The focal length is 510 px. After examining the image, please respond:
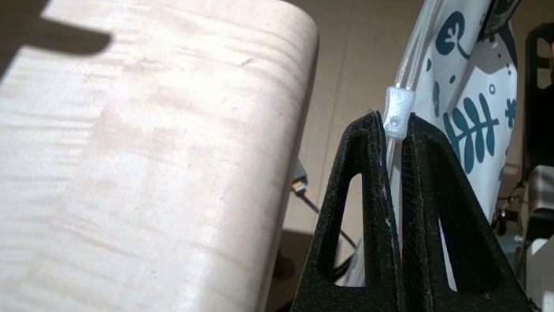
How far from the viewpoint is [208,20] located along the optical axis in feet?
1.350

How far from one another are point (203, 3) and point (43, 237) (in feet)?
0.688

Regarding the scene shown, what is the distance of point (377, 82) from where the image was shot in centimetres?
130.5

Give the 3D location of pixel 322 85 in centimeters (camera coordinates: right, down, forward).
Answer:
(12.0, -18.1, 130.4)

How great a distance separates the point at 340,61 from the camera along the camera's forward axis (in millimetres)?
1340

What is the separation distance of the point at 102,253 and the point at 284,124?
0.480 feet

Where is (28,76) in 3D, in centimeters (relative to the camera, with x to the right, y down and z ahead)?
(-17.7, -5.8, 39.5)

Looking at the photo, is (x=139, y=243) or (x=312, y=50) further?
(x=312, y=50)

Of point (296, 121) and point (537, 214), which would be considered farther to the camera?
point (537, 214)

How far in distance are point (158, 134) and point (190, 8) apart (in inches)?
4.64

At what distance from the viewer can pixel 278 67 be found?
391mm

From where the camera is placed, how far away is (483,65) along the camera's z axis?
0.582 feet

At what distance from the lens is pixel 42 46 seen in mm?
408

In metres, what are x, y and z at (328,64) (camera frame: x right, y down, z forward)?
(0.140, -0.242, 1.337)

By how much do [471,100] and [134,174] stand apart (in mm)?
240

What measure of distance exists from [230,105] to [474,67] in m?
0.222

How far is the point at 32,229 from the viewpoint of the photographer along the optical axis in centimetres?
33.5

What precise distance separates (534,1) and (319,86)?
27.94 inches

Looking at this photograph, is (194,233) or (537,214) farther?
(537,214)

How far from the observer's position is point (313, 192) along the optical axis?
1.138m

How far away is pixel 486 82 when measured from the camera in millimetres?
178
